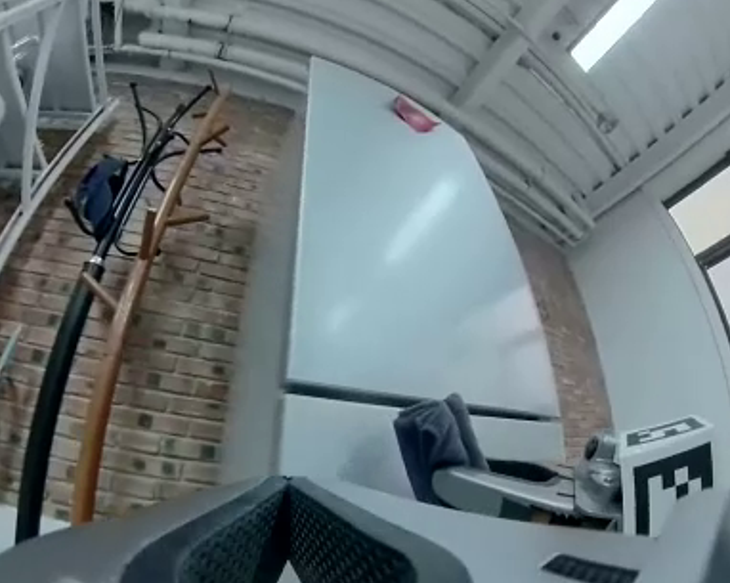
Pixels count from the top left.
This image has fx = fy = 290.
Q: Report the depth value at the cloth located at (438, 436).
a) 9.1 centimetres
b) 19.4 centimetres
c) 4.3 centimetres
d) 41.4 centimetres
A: b
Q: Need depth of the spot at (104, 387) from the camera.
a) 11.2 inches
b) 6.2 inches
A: a
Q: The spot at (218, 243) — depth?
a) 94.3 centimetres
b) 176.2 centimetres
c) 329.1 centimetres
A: a
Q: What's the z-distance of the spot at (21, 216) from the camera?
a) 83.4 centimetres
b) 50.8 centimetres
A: b
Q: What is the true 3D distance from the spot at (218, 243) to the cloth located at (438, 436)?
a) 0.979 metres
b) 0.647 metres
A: a
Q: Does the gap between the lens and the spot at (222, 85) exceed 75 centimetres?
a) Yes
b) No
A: a
